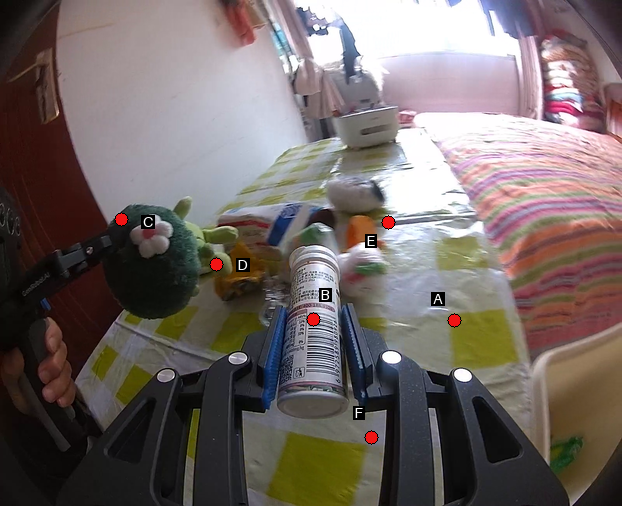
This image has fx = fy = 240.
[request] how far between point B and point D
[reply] 14 centimetres.
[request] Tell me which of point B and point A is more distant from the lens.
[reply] Point A.
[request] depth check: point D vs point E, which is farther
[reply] Point E.
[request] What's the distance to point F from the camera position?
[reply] 12 centimetres.
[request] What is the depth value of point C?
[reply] 14 centimetres.
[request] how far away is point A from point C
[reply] 28 centimetres.
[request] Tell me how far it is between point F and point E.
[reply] 27 centimetres.
